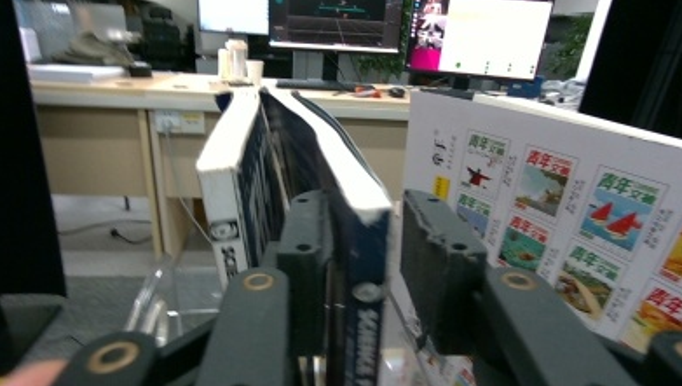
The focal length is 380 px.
the light wooden desk at column 114, row 123 to the spot at pixel column 602, row 51 straight line (inches): 63.1
the light wooden desk at column 114, row 123 camera distance (inches): 51.2
farther from lens, the spot at pixel column 602, row 51 or the spot at pixel column 583, row 123: spot at pixel column 602, row 51
